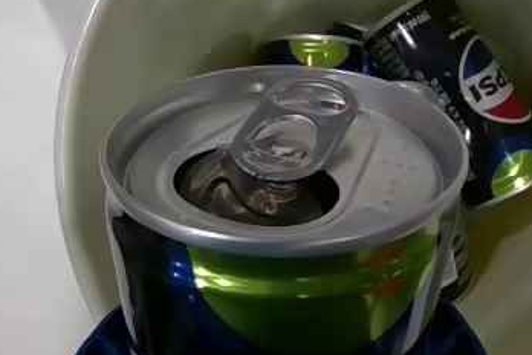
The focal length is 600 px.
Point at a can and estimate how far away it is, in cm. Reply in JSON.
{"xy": [505, 144], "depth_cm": 28.1}
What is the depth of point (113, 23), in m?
0.20
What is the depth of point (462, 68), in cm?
28.6
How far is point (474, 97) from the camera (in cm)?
28.4
